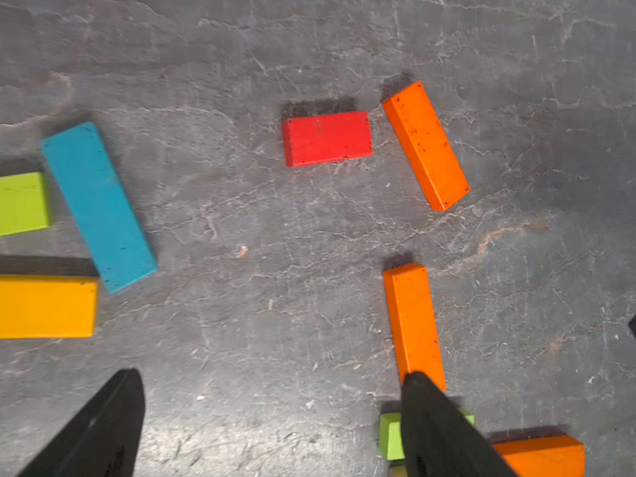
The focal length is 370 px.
Question: What is the longest measurement of the orange block at (408,107) (centimeters)? A rough figure will do.
Answer: 9 cm.

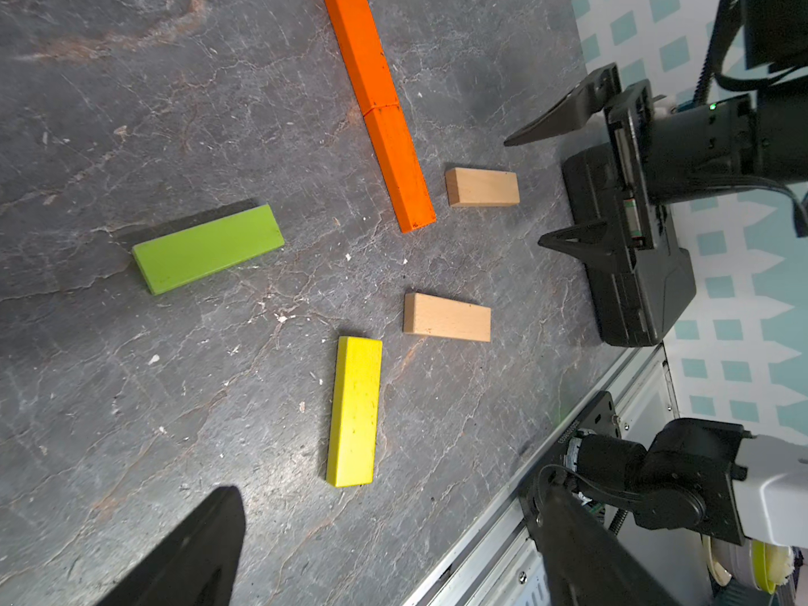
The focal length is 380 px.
Question: What is the longest measurement of the green block at (193,253) (centimeters)? A rough figure will do.
Answer: 7 cm.

